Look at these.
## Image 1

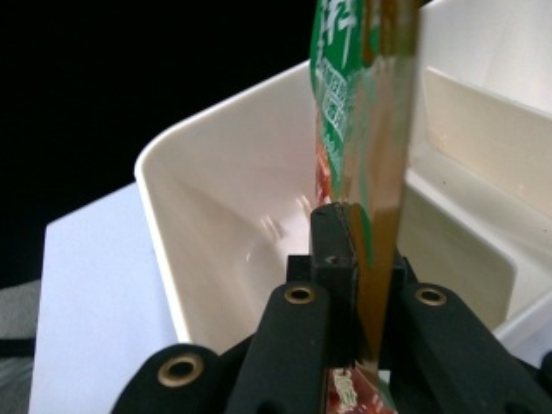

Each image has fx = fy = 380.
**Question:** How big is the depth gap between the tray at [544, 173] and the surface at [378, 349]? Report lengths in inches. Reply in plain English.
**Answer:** Around 3.8 inches, I think.

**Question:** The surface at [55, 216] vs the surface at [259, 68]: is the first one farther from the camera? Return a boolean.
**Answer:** true

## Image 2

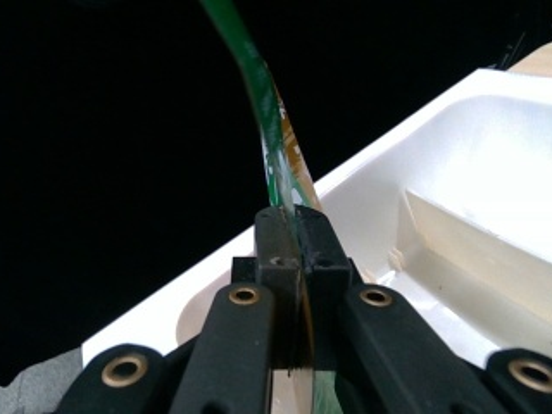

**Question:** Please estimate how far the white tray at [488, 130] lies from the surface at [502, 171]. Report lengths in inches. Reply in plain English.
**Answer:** 1.2 inches

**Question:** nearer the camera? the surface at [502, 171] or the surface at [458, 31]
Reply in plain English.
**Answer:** The surface at [502, 171].

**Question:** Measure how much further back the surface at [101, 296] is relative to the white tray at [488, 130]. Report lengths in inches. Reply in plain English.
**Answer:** Around 28.7 inches, I think.

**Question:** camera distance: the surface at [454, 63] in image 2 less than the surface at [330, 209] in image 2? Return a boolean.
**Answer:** false

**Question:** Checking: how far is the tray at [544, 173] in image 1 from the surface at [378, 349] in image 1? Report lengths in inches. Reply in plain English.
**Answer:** Somewhere around 6.0 inches.

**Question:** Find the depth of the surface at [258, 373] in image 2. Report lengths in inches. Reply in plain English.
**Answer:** Roughly 2.1 inches from the viewpoint.

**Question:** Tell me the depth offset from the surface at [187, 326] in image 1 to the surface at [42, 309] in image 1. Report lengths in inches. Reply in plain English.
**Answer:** About 6.2 inches further away.

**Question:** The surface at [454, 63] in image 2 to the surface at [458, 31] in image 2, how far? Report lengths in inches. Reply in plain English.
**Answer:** Approximately 3.3 inches.

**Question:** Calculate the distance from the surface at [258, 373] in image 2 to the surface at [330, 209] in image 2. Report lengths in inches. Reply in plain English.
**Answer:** 7.1 inches or so.

